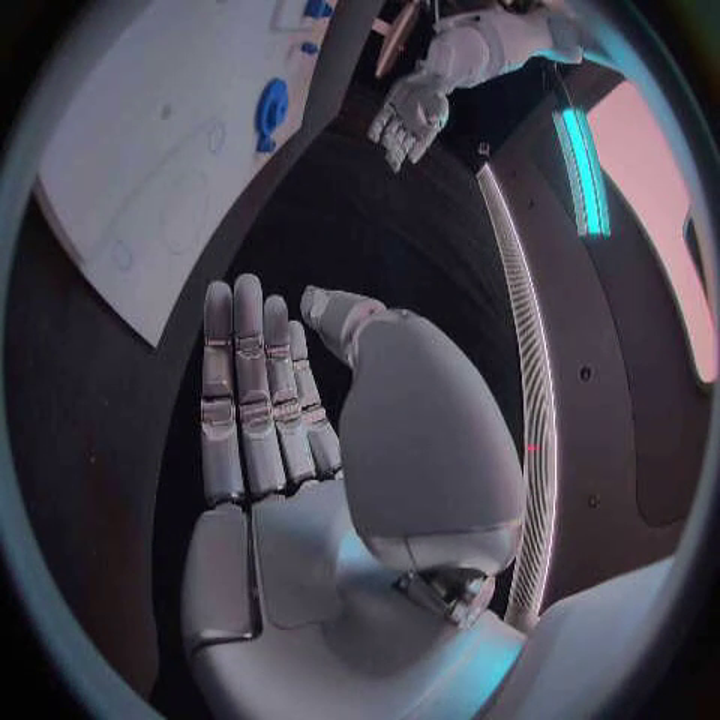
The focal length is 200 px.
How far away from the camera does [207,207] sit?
152mm
